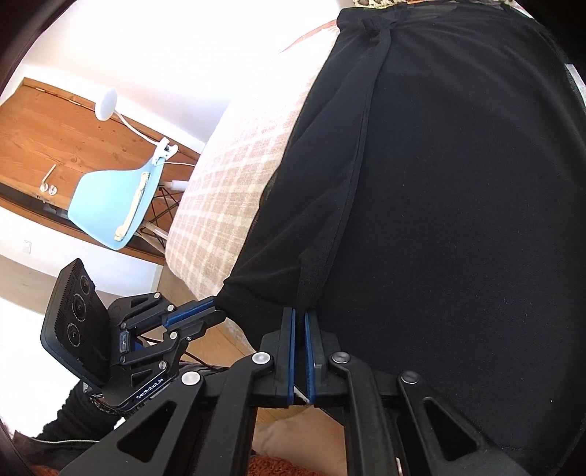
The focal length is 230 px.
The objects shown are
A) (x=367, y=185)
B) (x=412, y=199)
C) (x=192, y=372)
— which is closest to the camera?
(x=192, y=372)

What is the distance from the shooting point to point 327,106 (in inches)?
6.67

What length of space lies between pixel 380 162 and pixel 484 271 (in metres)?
0.091

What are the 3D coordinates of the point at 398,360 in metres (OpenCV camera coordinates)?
(0.052, 0.053, 0.096)

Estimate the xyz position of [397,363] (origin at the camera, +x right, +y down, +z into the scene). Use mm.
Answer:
(51, 55, 95)

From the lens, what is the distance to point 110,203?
2.441 feet

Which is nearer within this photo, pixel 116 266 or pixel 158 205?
pixel 158 205

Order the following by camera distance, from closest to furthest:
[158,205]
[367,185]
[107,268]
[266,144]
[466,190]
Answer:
[466,190]
[367,185]
[266,144]
[158,205]
[107,268]

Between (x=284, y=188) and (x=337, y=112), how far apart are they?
8.0 cm

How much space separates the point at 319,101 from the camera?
0.606ft

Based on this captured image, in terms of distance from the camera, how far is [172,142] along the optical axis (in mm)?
1364

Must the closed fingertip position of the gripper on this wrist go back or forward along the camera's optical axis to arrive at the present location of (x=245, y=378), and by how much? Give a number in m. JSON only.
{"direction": "back", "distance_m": 0.064}

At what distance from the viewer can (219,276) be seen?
0.231 meters

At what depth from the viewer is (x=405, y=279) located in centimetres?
10.4

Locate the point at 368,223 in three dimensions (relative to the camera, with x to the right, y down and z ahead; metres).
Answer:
(0.043, -0.018, 0.126)

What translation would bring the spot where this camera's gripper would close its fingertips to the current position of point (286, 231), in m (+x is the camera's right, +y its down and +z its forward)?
(-0.007, -0.052, 0.029)

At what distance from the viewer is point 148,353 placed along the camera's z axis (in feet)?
0.462

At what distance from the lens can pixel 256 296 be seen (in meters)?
0.162

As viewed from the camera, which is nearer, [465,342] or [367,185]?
[465,342]

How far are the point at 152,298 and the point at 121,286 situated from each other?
1.752m

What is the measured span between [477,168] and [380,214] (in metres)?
0.066

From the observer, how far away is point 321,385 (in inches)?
2.59

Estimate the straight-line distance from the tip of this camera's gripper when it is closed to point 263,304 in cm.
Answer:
3.6

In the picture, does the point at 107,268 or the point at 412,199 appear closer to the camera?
the point at 412,199

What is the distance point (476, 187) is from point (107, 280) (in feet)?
6.521

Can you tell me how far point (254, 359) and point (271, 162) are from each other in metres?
0.201

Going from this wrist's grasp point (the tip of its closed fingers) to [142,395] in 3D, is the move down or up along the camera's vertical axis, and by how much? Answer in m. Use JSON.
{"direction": "down", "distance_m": 0.070}
